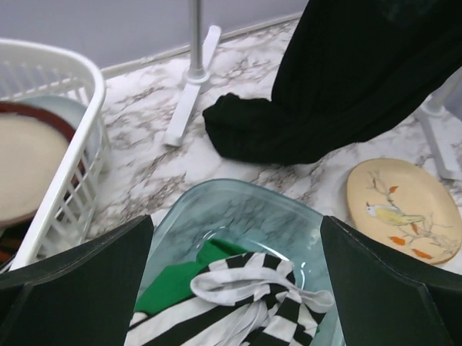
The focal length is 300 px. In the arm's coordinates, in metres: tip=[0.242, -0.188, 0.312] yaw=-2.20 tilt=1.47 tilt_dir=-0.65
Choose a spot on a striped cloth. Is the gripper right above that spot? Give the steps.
Striped cloth: pixel (245, 316)
Going straight down, the gripper lands at: (221, 306)
Offset right in the picture ≈ 0.024 m
Offset up in the picture ≈ -0.008 m
Picture right, in the arm's axes = (cos(yaw), sin(yaw)) = (cos(-2.20), sin(-2.20)) = (-0.589, -0.808)
Picture up, in the arm's axes = (-sin(yaw), cos(yaw)) = (0.808, -0.589)
Move = offset right × picture right + offset up × picture up = 0.024 × (-0.589, -0.808) + (-0.008) × (0.808, -0.589) = (-0.021, -0.015) m
Goal = tip + move = (0.242, -0.188) + (-0.021, -0.015) = (0.221, -0.203) m
Length of the move = √((-0.021)² + (-0.015)²) = 0.026 m
Lined up (within 0.02 m)? 0.026 ≥ 0.02, so no
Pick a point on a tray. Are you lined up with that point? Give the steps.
Tray: pixel (239, 212)
Going straight down, the gripper lands at: (221, 306)
Offset right in the picture ≈ 0.025 m
Offset up in the picture ≈ 0.166 m
Picture right, in the arm's axes = (cos(yaw), sin(yaw)) = (cos(-2.20), sin(-2.20)) = (-0.589, -0.808)
Picture up, in the arm's axes = (-sin(yaw), cos(yaw)) = (0.808, -0.589)
Move = offset right × picture right + offset up × picture up = 0.025 × (-0.589, -0.808) + 0.166 × (0.808, -0.589) = (0.119, -0.118) m
Goal = tip + move = (0.242, -0.188) + (0.119, -0.118) = (0.361, -0.306) m
Length of the move = √(0.119² + (-0.118)²) = 0.168 m
Lined up (within 0.02 m)? 0.168 ≥ 0.02, so no
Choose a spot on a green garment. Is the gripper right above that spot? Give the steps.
Green garment: pixel (170, 288)
Going straight down, the gripper lands at: (221, 306)
Offset right in the picture ≈ -0.058 m
Offset up in the picture ≈ 0.025 m
Picture right, in the arm's axes = (cos(yaw), sin(yaw)) = (cos(-2.20), sin(-2.20)) = (-0.589, -0.808)
Picture up, in the arm's axes = (-sin(yaw), cos(yaw)) = (0.808, -0.589)
Move = offset right × picture right + offset up × picture up = -0.058 × (-0.589, -0.808) + 0.025 × (0.808, -0.589) = (0.054, 0.032) m
Goal = tip + move = (0.242, -0.188) + (0.054, 0.032) = (0.296, -0.156) m
Length of the move = √(0.054² + 0.032²) = 0.063 m
Lined up (within 0.02 m)? 0.063 ≥ 0.02, so no
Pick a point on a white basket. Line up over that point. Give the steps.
White basket: pixel (35, 69)
Going straight down, the gripper lands at: (221, 306)
Offset right in the picture ≈ -0.278 m
Offset up in the picture ≈ 0.304 m
Picture right, in the arm's axes = (cos(yaw), sin(yaw)) = (cos(-2.20), sin(-2.20)) = (-0.589, -0.808)
Picture up, in the arm's axes = (-sin(yaw), cos(yaw)) = (0.808, -0.589)
Move = offset right × picture right + offset up × picture up = -0.278 × (-0.589, -0.808) + 0.304 × (0.808, -0.589) = (0.409, 0.046) m
Goal = tip + move = (0.242, -0.188) + (0.409, 0.046) = (0.651, -0.142) m
Length of the move = √(0.409² + 0.046²) = 0.412 m
Lined up before the move (within 0.02 m)? 0.412 ≥ 0.02, so no
